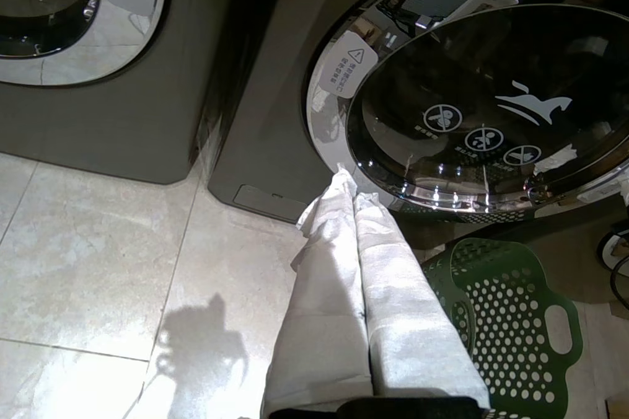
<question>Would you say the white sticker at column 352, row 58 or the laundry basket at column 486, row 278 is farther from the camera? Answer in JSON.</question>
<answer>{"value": "laundry basket"}</answer>
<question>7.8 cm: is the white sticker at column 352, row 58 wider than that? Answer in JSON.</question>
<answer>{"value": false}</answer>
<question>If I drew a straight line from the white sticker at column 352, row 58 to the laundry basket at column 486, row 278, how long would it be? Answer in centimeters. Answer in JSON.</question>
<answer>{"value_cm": 76}</answer>
